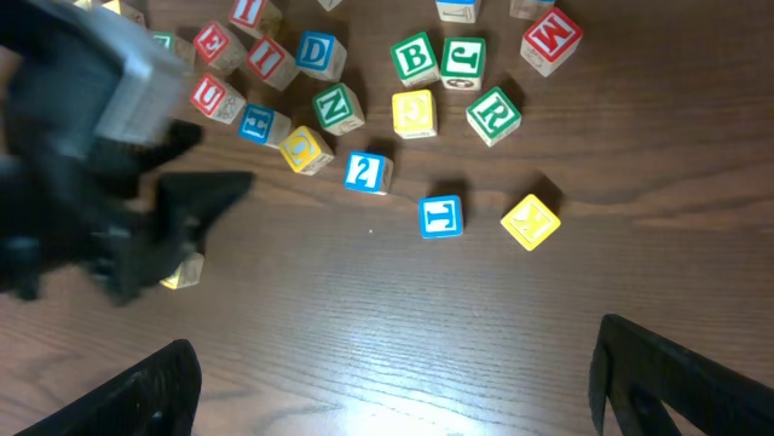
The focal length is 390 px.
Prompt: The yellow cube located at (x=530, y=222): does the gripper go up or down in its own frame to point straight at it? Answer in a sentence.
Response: In the tool frame, the vertical direction toward the yellow cube located at (x=530, y=222) is down.

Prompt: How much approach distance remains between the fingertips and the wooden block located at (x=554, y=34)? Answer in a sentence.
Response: The wooden block located at (x=554, y=34) is 9.2 in ahead.

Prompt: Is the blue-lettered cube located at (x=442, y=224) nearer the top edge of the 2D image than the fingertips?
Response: Yes.

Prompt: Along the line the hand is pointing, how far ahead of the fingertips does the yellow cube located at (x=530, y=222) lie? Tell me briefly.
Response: 7.1 in or so.

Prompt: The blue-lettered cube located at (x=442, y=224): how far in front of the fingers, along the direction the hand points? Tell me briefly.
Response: Roughly 7.7 in ahead of the tips.

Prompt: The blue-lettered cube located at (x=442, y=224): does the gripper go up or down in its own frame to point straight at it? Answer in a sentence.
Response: For pointing at the blue-lettered cube located at (x=442, y=224), the required vertical shift in the gripper frame is down.

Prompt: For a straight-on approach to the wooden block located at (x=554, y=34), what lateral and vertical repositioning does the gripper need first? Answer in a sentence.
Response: That's 4.7 in to the right and 2.9 in up.

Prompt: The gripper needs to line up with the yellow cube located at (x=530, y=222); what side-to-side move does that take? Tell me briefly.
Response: Looks like 4.1 in to the right.

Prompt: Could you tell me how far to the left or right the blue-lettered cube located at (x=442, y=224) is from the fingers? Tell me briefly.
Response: Close to 1.7 in to the right.

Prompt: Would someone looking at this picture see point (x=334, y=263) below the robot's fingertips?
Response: No.

